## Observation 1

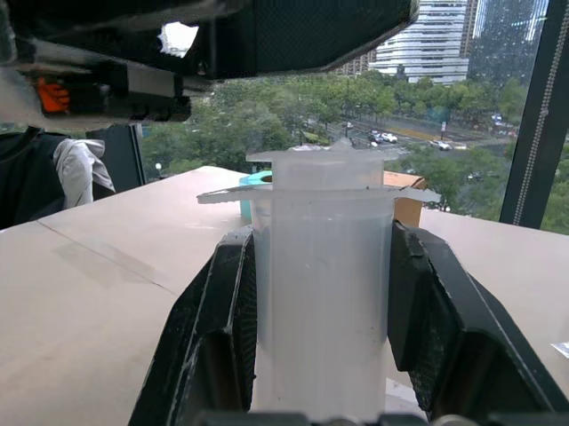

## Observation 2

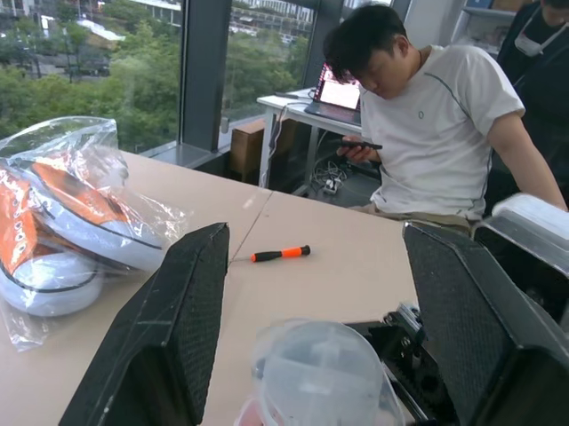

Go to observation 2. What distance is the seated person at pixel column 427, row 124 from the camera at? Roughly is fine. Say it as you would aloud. Thirty-nine inches
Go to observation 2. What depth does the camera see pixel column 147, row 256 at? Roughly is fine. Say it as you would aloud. Fourteen inches
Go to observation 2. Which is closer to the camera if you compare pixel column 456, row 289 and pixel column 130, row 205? Pixel column 456, row 289
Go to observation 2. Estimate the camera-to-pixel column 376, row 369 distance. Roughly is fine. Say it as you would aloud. Six inches
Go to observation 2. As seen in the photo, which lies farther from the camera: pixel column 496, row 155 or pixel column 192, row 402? Pixel column 496, row 155
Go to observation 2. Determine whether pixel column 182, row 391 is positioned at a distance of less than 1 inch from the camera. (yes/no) No
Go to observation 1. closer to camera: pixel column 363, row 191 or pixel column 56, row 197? Pixel column 363, row 191
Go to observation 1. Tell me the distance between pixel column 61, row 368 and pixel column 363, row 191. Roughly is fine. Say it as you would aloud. Eleven inches
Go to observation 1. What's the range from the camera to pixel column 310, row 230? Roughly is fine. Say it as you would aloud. Three inches
